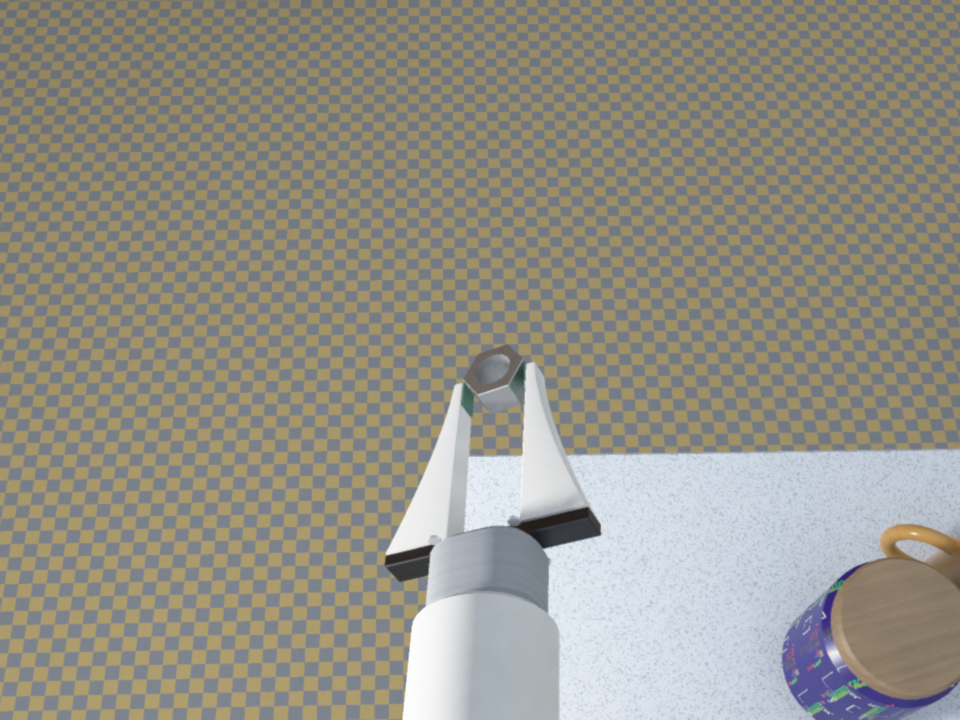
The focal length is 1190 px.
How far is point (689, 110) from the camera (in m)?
1.862
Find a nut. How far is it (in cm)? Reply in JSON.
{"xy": [490, 371], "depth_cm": 53.4}
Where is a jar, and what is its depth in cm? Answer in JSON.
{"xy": [876, 643], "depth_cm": 65.1}
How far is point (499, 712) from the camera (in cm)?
39.0
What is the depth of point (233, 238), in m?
1.749
